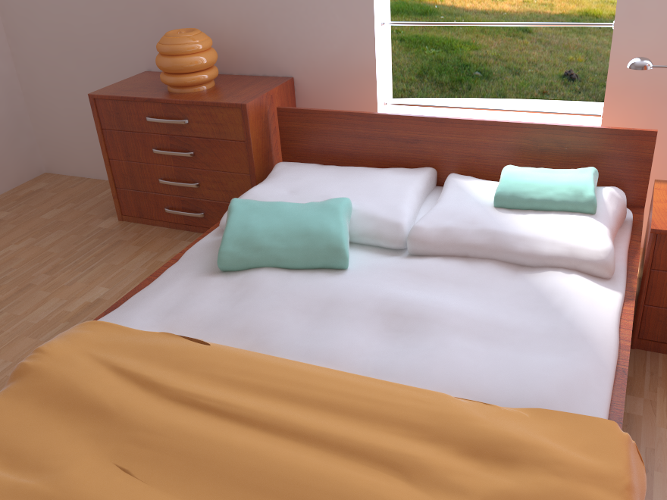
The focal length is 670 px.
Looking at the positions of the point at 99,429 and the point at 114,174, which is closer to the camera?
the point at 99,429

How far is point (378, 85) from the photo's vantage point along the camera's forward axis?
9.33ft

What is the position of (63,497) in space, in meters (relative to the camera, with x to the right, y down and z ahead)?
(-0.53, 0.48, 1.30)

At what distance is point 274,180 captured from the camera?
251 centimetres

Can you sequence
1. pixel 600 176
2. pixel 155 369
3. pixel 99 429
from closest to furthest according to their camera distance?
pixel 99 429
pixel 155 369
pixel 600 176

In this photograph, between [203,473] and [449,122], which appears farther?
[449,122]

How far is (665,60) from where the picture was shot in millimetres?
2347

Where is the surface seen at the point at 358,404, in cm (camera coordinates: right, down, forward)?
(5, 34, 147)

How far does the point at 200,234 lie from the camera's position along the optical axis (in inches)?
120

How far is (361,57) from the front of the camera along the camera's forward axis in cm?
279

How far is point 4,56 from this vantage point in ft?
11.7

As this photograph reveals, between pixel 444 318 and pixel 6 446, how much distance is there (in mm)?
1087

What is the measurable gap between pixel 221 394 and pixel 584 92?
3.79 metres

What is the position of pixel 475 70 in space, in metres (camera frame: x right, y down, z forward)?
(0.98, -1.24, 4.67)

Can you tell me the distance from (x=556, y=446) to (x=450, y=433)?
0.20m

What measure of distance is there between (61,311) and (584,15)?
11.8 feet

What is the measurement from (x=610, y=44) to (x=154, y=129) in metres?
3.00

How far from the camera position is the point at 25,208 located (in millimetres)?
3454

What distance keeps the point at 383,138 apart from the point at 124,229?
1326 millimetres

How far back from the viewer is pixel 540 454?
1.29 metres

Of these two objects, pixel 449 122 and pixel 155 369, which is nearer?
pixel 155 369

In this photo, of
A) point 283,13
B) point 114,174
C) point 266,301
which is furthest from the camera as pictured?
point 114,174

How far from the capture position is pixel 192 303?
6.35 ft
